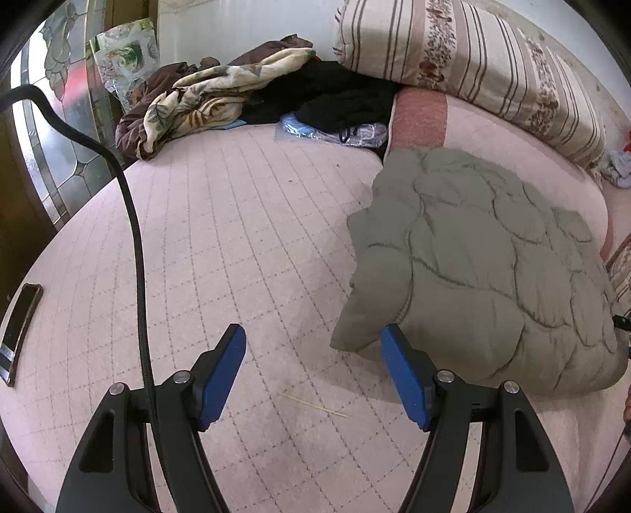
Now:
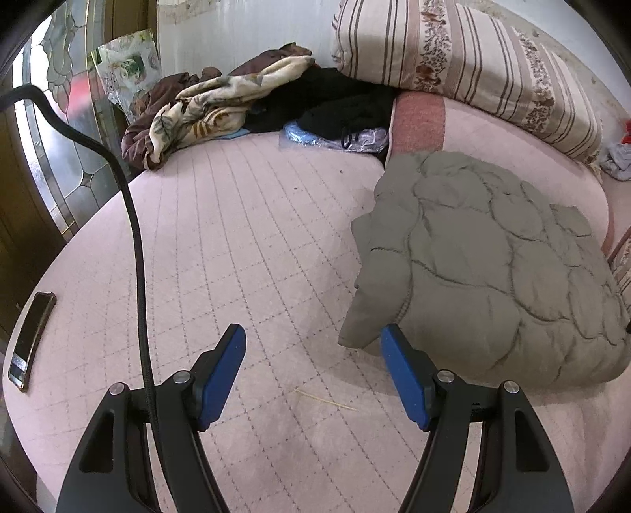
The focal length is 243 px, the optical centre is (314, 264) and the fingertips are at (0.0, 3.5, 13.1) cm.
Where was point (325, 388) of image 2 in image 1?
[315, 392]
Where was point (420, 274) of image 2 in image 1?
[422, 274]
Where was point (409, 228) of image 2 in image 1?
[410, 224]
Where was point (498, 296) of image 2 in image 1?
[502, 300]
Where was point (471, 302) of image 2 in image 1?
[475, 305]
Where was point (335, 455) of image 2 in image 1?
[325, 463]
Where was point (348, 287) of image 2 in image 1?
[342, 285]
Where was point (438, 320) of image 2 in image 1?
[439, 324]
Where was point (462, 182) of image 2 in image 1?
[464, 180]
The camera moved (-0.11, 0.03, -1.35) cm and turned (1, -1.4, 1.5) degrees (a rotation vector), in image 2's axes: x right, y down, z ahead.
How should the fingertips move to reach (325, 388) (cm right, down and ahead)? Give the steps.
Match in image 1: (315, 392)
Lens distortion: too large to triangulate
Depth by eye: about 18.1 cm
Right of the camera: about 0.9 cm
Down from the camera: about 10.1 cm
From the fingertips = (right, down, depth) - fingertips = (0.9, 10.1, 18.1) - (0.0, 3.5, 13.1) = (0.9, 6.6, 5.0) cm
Would closing now pinch that exact spot? no
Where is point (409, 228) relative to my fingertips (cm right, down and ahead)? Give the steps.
Match in image 1: (410, 224)
Lens distortion: small
With the camera's turn undone = (410, 224) rotated by (-1, 1.4, -1.5) degrees = (416, 225)
Shift in x = 416 - 409 = 7 px, too small to triangulate
Depth by eye: about 18.8 cm
Right of the camera: about 7.8 cm
Down from the camera: about -3.0 cm
From the fingertips = (right, down, depth) - fingertips = (7.8, -3.0, 18.8) - (0.0, 3.5, 13.1) = (7.8, -6.5, 5.7) cm
Would closing now pinch that exact spot? no
